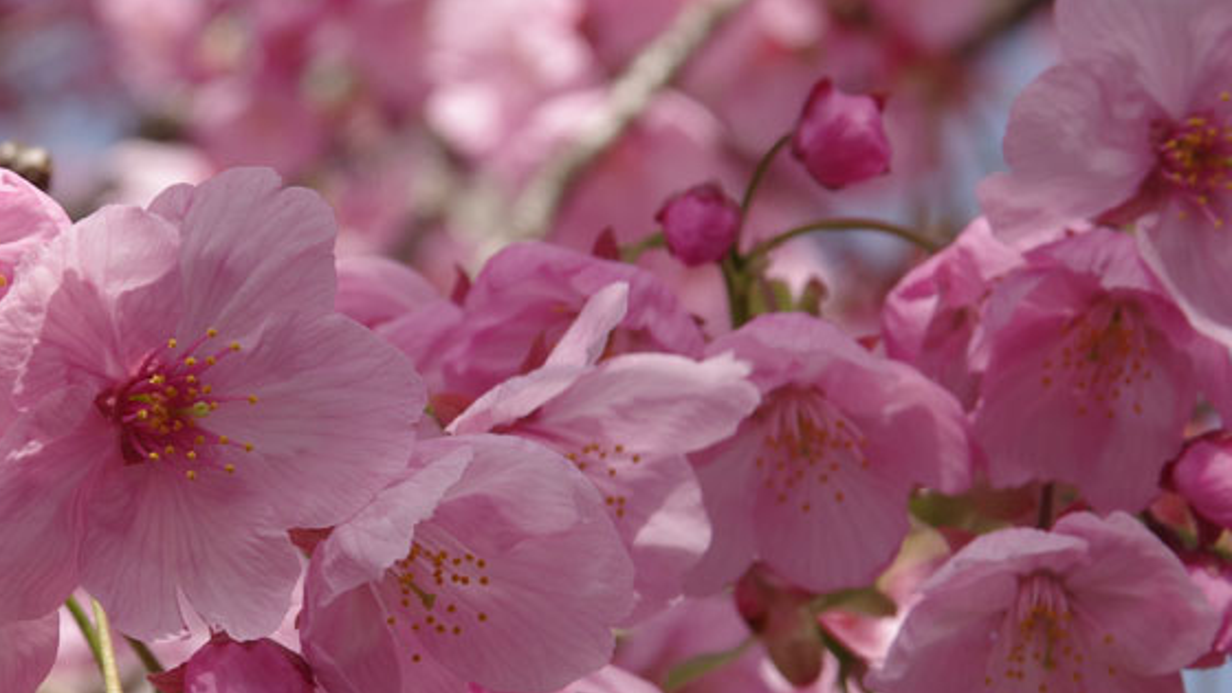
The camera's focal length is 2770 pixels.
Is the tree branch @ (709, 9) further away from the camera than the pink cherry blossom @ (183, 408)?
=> yes
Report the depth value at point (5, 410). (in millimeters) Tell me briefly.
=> The depth of point (5, 410) is 215 mm.
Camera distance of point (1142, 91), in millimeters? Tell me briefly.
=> Judging by eye, point (1142, 91) is 240 mm from the camera.
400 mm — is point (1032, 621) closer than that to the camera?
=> yes
